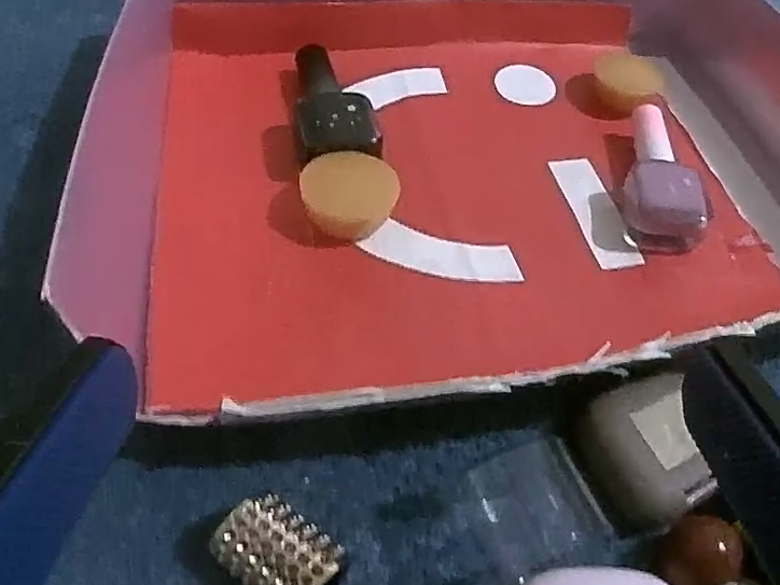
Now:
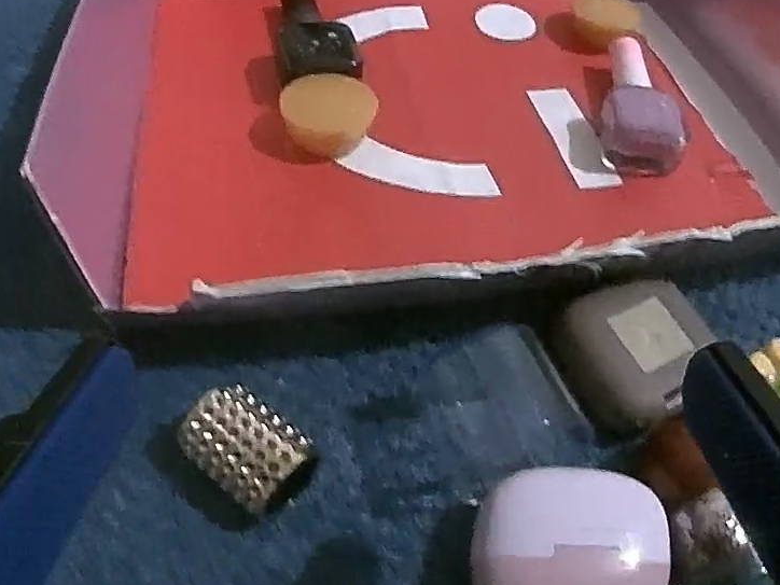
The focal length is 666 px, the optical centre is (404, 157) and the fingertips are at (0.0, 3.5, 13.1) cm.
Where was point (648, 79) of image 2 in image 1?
[670, 151]
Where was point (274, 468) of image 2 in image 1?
[306, 580]
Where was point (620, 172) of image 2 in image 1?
[642, 251]
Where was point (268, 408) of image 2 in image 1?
[298, 515]
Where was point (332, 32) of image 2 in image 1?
[351, 105]
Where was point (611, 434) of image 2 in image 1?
[631, 528]
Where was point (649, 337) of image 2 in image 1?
[671, 435]
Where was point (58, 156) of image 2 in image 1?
[76, 243]
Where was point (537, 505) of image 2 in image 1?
out of view
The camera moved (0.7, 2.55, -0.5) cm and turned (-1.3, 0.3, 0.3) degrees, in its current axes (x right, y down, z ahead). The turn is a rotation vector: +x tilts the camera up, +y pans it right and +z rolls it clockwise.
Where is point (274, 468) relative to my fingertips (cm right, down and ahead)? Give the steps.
Match in image 1: (306, 580)
Lens distortion: too large to triangulate
Depth ≈ 14.4 cm
Right of the camera ≈ -3.1 cm
Down from the camera ≈ 7.4 cm
From the fingertips = (right, down, depth) - fingertips = (-3.1, 7.4, 14.4) - (0.0, 3.5, 13.1) = (-3.1, 3.9, 1.3) cm
Is that point where the fingertips would close? no
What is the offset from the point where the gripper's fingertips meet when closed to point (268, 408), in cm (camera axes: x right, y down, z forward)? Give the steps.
Match in image 1: (298, 515)
Lens distortion: too large to triangulate
Depth ≈ 15.9 cm
Right of the camera ≈ -3.5 cm
Down from the camera ≈ 6.4 cm
From the fingertips = (right, down, depth) - fingertips = (-3.5, 6.4, 15.9) - (0.0, 3.5, 13.1) = (-3.5, 2.9, 2.8) cm
Is that point where the fingertips would close? no
